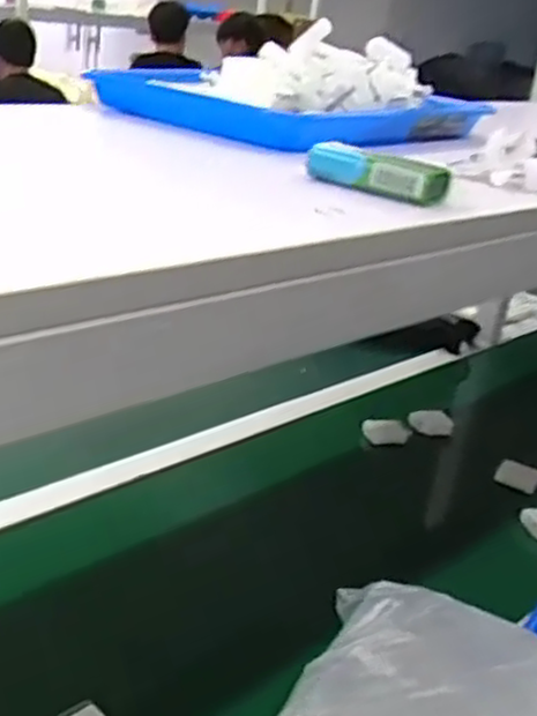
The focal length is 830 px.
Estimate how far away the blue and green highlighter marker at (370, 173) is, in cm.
50.4
